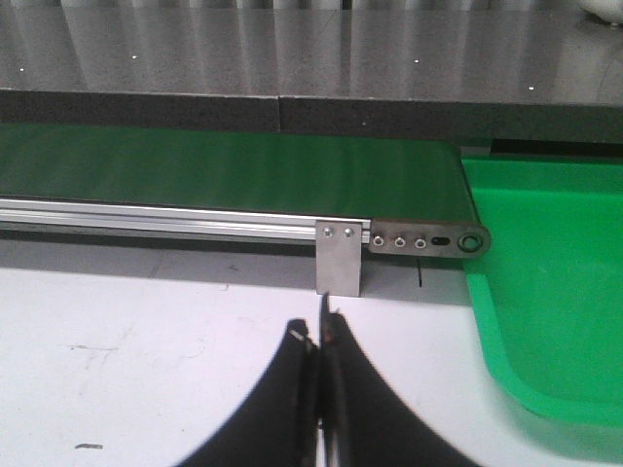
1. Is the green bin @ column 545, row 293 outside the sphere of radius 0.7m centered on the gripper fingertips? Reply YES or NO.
NO
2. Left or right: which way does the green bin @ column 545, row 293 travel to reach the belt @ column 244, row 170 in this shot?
left
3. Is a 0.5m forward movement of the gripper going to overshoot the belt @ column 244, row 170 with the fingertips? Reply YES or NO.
YES
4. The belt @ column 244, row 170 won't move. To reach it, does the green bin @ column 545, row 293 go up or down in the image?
up
